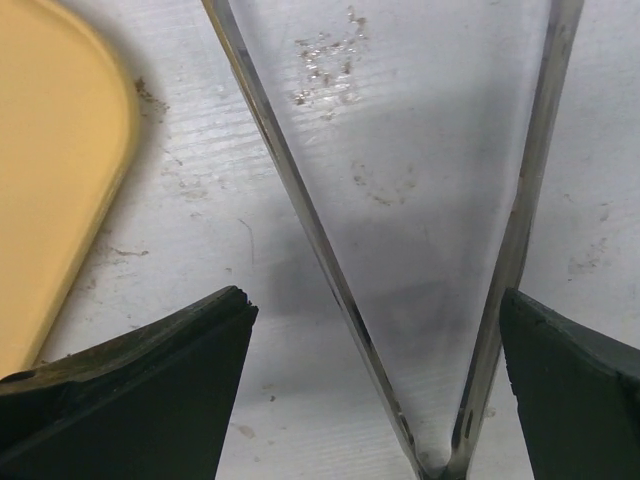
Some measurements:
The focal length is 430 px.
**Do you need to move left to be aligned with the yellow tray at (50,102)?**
Yes.

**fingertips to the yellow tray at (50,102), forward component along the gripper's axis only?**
About 2.0 inches.

